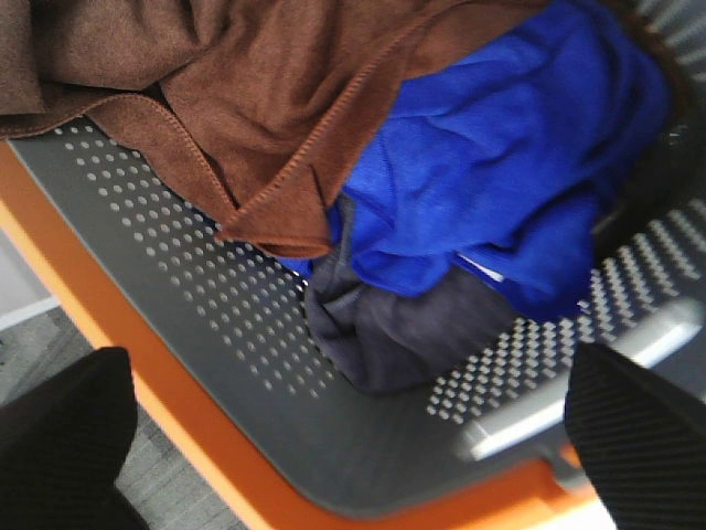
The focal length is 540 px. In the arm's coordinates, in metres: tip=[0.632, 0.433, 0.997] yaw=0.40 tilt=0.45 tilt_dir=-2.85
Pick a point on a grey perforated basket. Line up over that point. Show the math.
Grey perforated basket: at (200, 287)
Going straight down, the gripper lands at: (497, 205)
Offset right in the image ≈ -0.144 m
Offset up in the image ≈ -0.051 m
Image right, in the arm's axes = (cos(yaw), sin(yaw)) = (cos(0.40), sin(0.40)) = (0.921, 0.389)
Image up, in the arm's axes = (-sin(yaw), cos(yaw)) = (-0.389, 0.921)
Move = offset right × image right + offset up × image up = -0.144 × (0.921, 0.389) + (-0.051) × (-0.389, 0.921) = (-0.113, -0.103) m
New position = tip + move = (0.632, 0.433) + (-0.113, -0.103) = (0.519, 0.330) m
Distance to move = √((-0.113)² + (-0.103)²) = 0.153 m
Lined up before the move (within 0.02 m)? 0.153 ≥ 0.02, so no
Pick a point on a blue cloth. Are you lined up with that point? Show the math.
Blue cloth: at (496, 166)
Going straight down, the gripper lands at: (497, 205)
Offset right in the image ≈ -0.003 m
Offset up in the image ≈ 0.020 m
Image right, in the arm's axes = (cos(yaw), sin(yaw)) = (cos(0.40), sin(0.40)) = (0.921, 0.389)
Image up, in the arm's axes = (-sin(yaw), cos(yaw)) = (-0.389, 0.921)
Move = offset right × image right + offset up × image up = -0.003 × (0.921, 0.389) + 0.020 × (-0.389, 0.921) = (-0.011, 0.017) m
New position = tip + move = (0.632, 0.433) + (-0.011, 0.017) = (0.621, 0.450) m
Distance to move = √((-0.011)² + 0.017²) = 0.02025 m
Lined up (within 0.02 m)? 0.02025 ≥ 0.02, so no
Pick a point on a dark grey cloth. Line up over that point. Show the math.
Dark grey cloth: at (397, 332)
Going straight down, the gripper lands at: (497, 205)
Offset right in the image ≈ -0.049 m
Offset up in the image ≈ -0.082 m
Image right, in the arm's axes = (cos(yaw), sin(yaw)) = (cos(0.40), sin(0.40)) = (0.921, 0.389)
Image up, in the arm's axes = (-sin(yaw), cos(yaw)) = (-0.389, 0.921)
Move = offset right × image right + offset up × image up = -0.049 × (0.921, 0.389) + (-0.082) × (-0.389, 0.921) = (-0.013, -0.095) m
New position = tip + move = (0.632, 0.433) + (-0.013, -0.095) = (0.619, 0.338) m
Distance to move = √((-0.013)² + (-0.095)²) = 0.096 m
Lined up before the move (within 0.02 m)? 0.096 ≥ 0.02, so no
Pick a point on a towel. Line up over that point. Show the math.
Towel: at (255, 89)
Going straight down, the gripper lands at: (497, 205)
Offset right in the image ≈ -0.135 m
Offset up in the image ≈ 0.051 m
Image right, in the arm's axes = (cos(yaw), sin(yaw)) = (cos(0.40), sin(0.40)) = (0.921, 0.389)
Image up, in the arm's axes = (-sin(yaw), cos(yaw)) = (-0.389, 0.921)
Move = offset right × image right + offset up × image up = -0.135 × (0.921, 0.389) + 0.051 × (-0.389, 0.921) = (-0.144, -0.006) m
New position = tip + move = (0.632, 0.433) + (-0.144, -0.006) = (0.488, 0.427) m
Distance to move = √((-0.144)² + (-0.006)²) = 0.144 m
Lined up before the move (within 0.02 m)? 0.144 ≥ 0.02, so no
